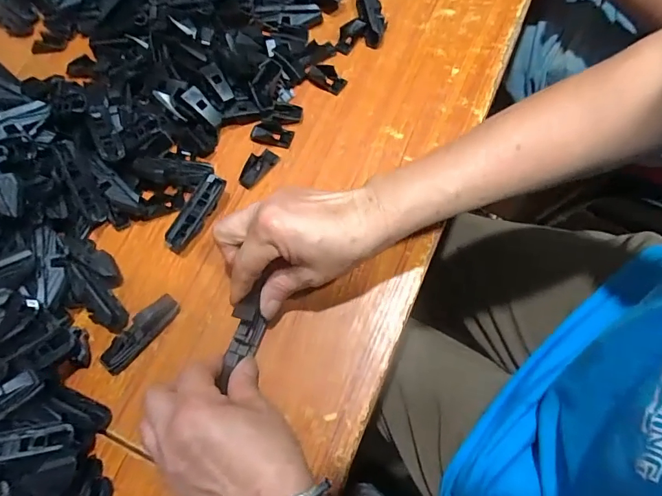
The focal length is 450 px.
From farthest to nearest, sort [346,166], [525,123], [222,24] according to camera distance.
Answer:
[222,24], [346,166], [525,123]

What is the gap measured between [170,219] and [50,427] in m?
0.190

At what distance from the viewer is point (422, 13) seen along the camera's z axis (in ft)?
1.553

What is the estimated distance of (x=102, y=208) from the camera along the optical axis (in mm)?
409

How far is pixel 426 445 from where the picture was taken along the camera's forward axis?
1.406 feet

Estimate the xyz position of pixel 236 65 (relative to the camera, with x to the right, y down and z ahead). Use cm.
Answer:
(-9.2, -17.6, 43.1)

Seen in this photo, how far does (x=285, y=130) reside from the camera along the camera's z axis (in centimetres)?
43.4

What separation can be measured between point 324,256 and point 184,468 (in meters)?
0.155

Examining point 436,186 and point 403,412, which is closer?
point 436,186

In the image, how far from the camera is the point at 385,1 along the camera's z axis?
0.484m

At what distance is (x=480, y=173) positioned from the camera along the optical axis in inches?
11.93

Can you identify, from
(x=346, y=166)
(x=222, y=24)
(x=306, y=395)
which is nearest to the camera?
(x=306, y=395)

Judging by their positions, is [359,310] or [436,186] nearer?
[436,186]

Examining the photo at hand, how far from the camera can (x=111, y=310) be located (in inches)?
14.84

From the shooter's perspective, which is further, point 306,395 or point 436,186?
point 306,395

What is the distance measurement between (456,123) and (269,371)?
0.278 metres

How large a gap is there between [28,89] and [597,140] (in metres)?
0.490

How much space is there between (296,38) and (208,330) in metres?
0.317

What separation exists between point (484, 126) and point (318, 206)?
0.134m

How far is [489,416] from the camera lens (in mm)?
403

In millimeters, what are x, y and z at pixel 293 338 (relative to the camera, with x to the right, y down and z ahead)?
(-30, 74, 364)

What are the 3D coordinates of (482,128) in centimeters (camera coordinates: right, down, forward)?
(11.0, -8.6, 32.2)

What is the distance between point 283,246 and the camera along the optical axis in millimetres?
306
